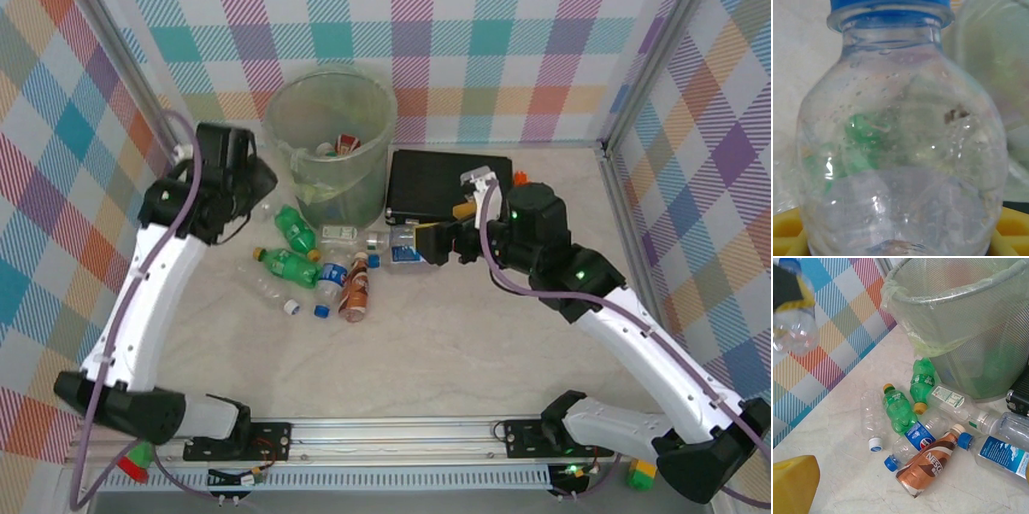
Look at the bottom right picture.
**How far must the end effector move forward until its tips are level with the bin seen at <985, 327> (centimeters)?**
25.0 centimeters.

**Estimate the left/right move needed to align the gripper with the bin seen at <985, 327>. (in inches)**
Right: 3.8 inches.

